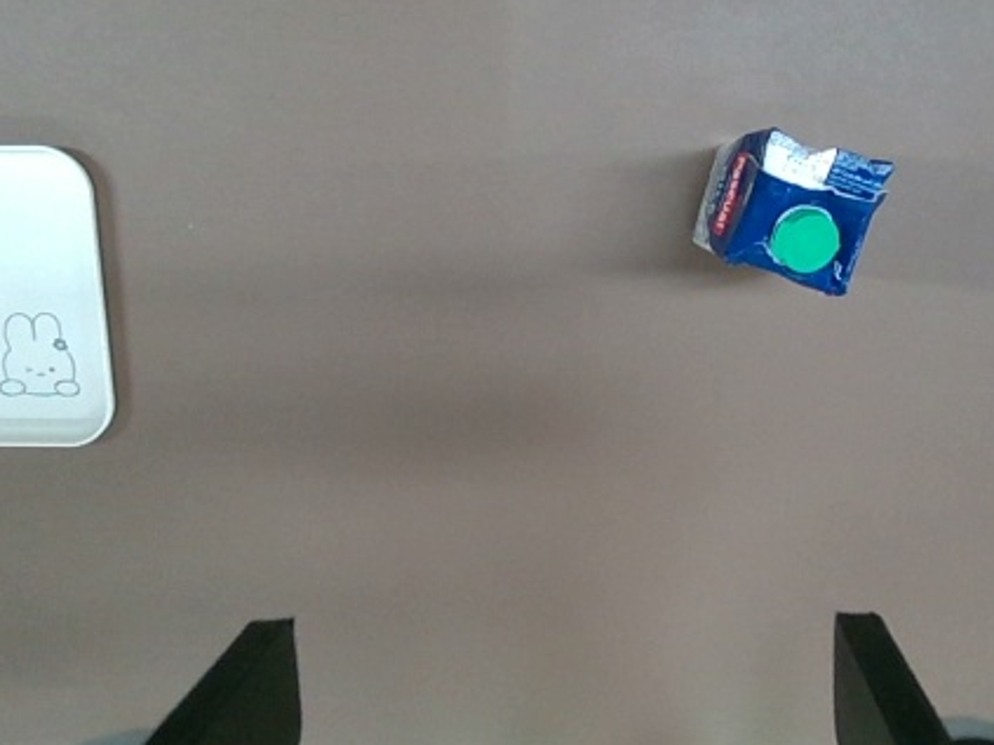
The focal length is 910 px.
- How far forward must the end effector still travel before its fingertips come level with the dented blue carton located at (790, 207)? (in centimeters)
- 28.1cm more.
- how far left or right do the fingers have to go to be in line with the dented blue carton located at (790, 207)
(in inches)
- I'd say 3.6in right.
